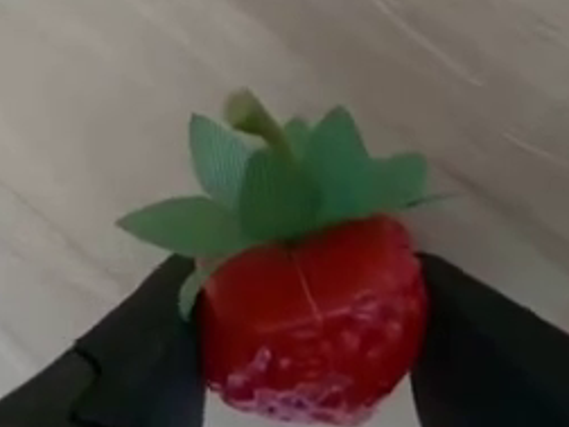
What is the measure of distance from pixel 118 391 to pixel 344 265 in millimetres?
36

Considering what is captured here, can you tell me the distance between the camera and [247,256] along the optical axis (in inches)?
3.75

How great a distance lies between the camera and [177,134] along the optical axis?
11.0 cm

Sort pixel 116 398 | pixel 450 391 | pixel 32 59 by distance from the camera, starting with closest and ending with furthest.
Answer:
pixel 116 398
pixel 450 391
pixel 32 59

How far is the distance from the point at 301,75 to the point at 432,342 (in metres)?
0.041

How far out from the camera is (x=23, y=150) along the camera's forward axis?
4.48 inches

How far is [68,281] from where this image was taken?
119mm

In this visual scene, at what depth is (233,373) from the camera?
0.090 meters

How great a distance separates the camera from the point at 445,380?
0.090 metres

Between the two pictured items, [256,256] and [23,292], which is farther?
[23,292]

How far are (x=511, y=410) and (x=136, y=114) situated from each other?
67 millimetres

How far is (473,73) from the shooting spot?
0.102m

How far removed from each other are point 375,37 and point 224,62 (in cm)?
2.2

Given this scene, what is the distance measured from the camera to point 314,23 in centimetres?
10.3

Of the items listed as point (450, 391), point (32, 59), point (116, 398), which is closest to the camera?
point (116, 398)

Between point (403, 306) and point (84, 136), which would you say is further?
point (84, 136)

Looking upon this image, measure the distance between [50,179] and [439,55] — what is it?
62 mm

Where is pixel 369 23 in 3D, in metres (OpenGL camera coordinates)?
(0.012, 0.027, -0.102)

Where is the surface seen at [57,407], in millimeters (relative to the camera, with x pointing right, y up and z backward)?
(-19, -16, -63)

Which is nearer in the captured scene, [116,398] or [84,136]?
[116,398]

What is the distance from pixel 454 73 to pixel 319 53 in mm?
19

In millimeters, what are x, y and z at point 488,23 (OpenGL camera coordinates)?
(28, 26, -100)

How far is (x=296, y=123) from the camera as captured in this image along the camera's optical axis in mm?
105
